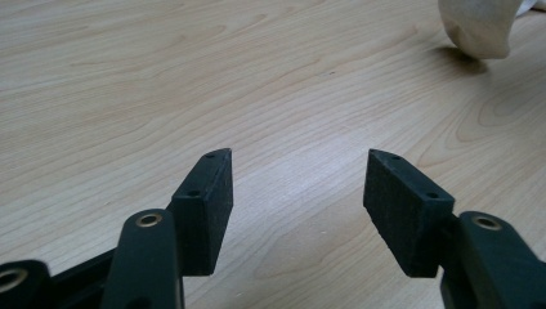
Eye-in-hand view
| depth of the held sock at pixel column 480, row 25 | 225 mm |
| depth of pixel column 264, row 124 | 205 mm |
| depth of pixel column 465, row 101 | 232 mm |
| depth of pixel column 388, row 122 | 212 mm |
